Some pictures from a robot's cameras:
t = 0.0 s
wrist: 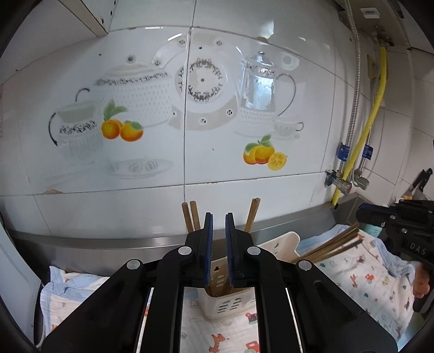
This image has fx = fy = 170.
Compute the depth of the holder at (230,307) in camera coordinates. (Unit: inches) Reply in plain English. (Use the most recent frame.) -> Close to 8.4 inches.
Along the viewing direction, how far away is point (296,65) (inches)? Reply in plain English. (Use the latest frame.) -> The camera is 9.4 inches from point (296,65).
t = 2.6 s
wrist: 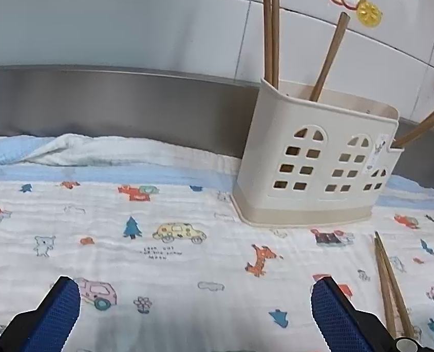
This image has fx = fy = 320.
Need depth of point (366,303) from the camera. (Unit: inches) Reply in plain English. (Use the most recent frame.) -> I'd say 10.3 inches.
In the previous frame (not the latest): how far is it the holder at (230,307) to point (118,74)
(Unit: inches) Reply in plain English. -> 15.4 inches
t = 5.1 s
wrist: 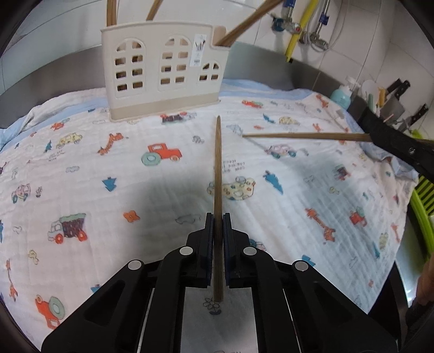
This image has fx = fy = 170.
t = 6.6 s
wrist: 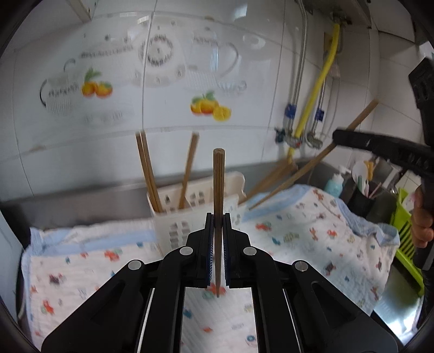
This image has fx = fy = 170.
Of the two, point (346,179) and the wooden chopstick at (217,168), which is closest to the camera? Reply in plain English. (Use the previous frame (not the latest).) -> It's the wooden chopstick at (217,168).
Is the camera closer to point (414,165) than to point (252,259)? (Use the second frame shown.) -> No
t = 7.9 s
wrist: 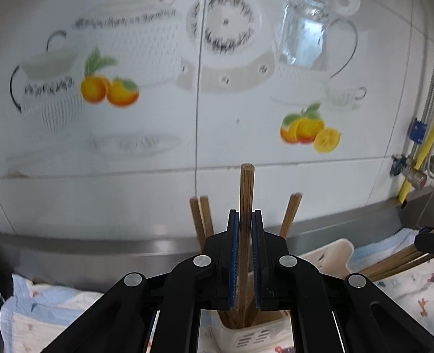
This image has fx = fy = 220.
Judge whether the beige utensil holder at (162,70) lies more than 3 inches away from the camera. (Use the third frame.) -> Yes
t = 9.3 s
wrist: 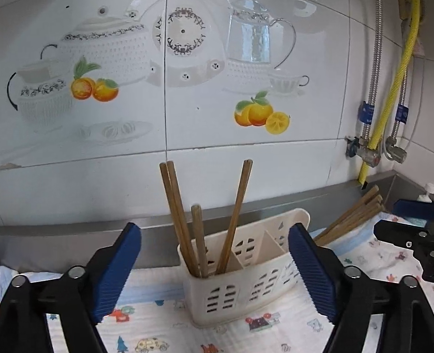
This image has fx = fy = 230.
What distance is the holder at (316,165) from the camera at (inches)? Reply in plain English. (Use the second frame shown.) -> I'd estimate 12.0 inches.
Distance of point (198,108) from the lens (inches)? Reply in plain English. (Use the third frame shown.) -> 10.2 inches or so.
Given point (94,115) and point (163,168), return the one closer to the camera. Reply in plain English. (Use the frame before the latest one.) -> I'd say point (94,115).
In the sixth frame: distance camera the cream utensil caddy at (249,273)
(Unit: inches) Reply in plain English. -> Approximately 9.4 inches.
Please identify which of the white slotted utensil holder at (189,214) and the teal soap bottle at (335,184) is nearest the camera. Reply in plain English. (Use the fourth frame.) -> Should be the white slotted utensil holder.
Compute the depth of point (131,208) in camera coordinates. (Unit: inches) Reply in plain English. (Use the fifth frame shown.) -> The camera is 10.8 inches from point (131,208).
